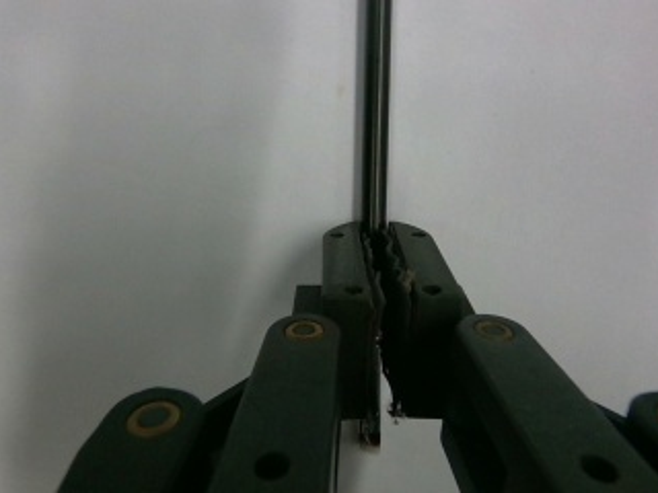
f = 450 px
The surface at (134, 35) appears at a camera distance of 98 mm.
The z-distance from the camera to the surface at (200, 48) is 99 mm.
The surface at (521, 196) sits 105 mm from the camera.
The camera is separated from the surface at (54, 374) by 108 mm.
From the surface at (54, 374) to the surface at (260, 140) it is 76 mm.
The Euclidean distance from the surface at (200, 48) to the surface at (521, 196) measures 81 mm.
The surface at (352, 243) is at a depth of 87 mm.
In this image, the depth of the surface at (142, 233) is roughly 104 mm.
